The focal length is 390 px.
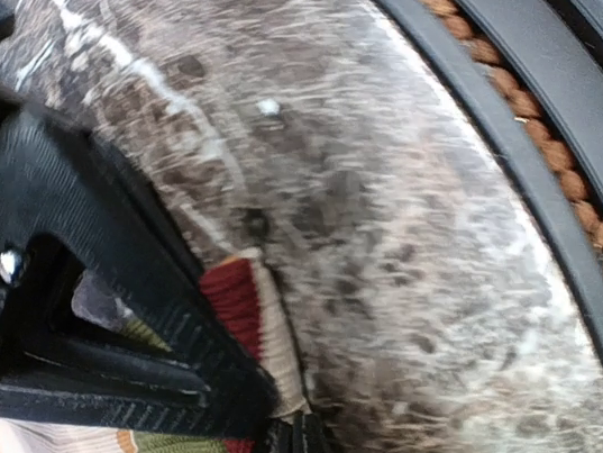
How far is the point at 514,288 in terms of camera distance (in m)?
0.083

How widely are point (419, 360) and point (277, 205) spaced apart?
5.4cm

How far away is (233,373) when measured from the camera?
0.078 metres

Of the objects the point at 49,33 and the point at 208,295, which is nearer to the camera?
the point at 208,295

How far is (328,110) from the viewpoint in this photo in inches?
3.86

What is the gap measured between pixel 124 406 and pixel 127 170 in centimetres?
5.7

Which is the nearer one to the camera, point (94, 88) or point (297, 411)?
point (297, 411)

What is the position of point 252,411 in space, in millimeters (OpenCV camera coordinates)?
(-11, 43, 82)

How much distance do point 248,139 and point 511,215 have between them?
7.2cm

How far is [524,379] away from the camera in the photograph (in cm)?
8.1

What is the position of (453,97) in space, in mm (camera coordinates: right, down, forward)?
(38, -32, 88)

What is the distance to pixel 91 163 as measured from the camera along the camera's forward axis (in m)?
0.061

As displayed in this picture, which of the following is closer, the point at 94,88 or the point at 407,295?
the point at 407,295

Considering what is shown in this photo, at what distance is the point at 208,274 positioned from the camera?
0.303 feet

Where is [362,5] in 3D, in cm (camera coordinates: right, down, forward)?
(1.8, -6.2, 9.5)

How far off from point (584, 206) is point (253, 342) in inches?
3.59

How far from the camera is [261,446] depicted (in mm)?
75

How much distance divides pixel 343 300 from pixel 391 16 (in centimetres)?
7.7

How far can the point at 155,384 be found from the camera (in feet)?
0.259

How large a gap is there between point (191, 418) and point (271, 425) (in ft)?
0.063

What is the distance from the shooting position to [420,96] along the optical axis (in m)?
0.091
